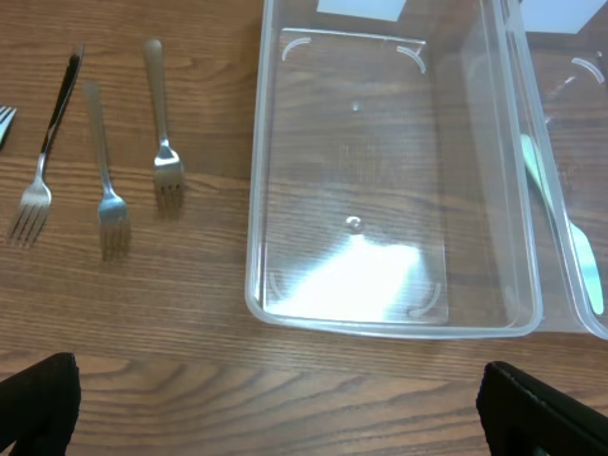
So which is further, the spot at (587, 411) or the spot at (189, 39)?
the spot at (189, 39)
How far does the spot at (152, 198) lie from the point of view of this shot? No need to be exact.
35 cm
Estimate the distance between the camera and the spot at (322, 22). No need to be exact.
41 cm
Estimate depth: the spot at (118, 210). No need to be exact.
34 cm
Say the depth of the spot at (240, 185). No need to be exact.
36 cm
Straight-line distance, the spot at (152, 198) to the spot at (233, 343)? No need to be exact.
14 cm
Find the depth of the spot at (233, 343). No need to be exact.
32 cm
